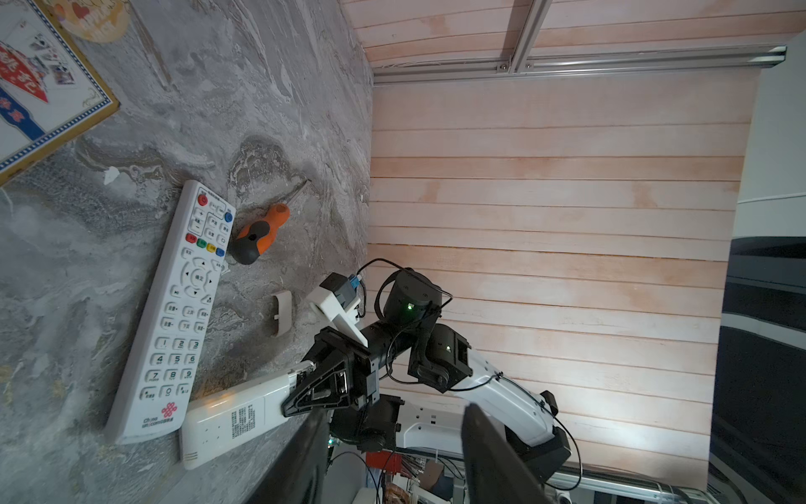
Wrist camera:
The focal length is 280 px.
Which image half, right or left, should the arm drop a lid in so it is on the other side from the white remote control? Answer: right
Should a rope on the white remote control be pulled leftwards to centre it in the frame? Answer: no
